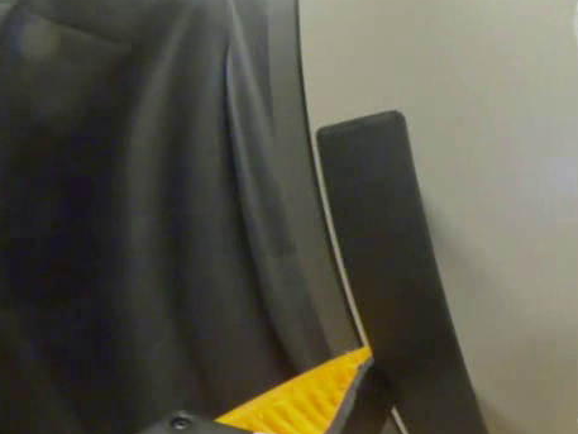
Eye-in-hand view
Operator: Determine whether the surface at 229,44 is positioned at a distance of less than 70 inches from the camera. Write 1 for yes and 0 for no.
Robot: 1
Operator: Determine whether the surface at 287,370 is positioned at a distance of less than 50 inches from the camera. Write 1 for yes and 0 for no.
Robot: 1
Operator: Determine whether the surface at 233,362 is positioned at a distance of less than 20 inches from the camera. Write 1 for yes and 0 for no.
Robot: 0
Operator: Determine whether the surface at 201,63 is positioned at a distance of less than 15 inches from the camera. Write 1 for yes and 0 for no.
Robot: 0
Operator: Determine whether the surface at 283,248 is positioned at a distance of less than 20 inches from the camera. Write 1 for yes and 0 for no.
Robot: 0
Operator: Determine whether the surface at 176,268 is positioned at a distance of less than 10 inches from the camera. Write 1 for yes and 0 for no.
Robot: 0
